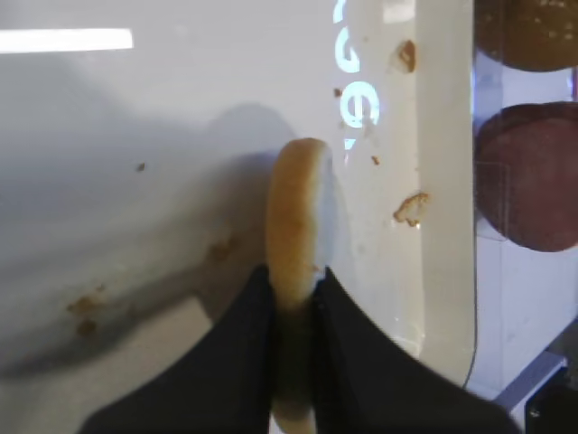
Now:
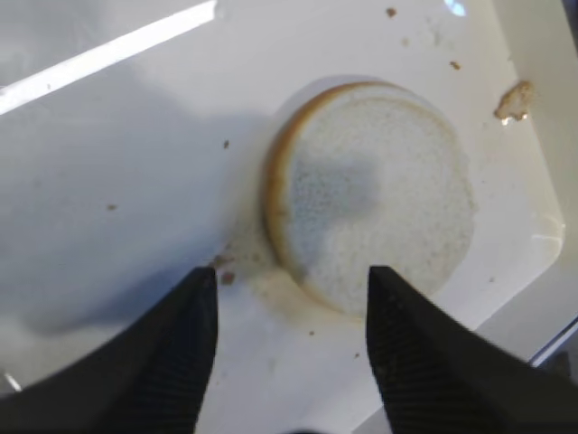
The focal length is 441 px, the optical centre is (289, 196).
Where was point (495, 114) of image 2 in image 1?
[394, 215]
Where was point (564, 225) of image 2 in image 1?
[423, 335]
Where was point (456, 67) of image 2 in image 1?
[376, 162]
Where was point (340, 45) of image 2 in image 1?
[286, 105]
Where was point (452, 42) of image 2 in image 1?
[377, 139]
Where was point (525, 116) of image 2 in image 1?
[417, 224]
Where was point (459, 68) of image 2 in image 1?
[378, 164]
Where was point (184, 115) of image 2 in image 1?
[103, 116]
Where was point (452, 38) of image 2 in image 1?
[379, 136]
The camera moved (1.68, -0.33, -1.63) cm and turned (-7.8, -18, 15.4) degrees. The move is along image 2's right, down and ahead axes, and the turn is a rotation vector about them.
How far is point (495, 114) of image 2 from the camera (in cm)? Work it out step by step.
Same point in image 1: (394, 215)
Lens distortion: small
Corrected for the turn = (394, 215) rotated by (7.8, 18, -15.4) degrees = (551, 100)
Shift in x = 551 - 495 = 56 px
Pixels from centre = 551 - 289 = 262 px
Depth = (focal length * move right - pixels from centre * move ahead) / shift = (441 * 1.68 - 262 * (-1.63)) / 56 = (740.88 - (-427.06)) / 56 = 1167.94 / 56 = 20.9 cm
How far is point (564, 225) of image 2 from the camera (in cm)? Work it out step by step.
Same point in image 1: (423, 335)
Lens distortion: small
Corrected for the turn = (423, 335) rotated by (7.8, 18, -15.4) degrees = (619, 224)
Shift in x = 619 - 564 = 55 px
Pixels from centre = 619 - 289 = 330 px
Depth = (focal length * move right - pixels from centre * move ahead) / shift = (441 * 1.68 - 330 * (-1.63)) / 55 = (740.88 - (-537.9)) / 55 = 1278.78 / 55 = 23.3 cm
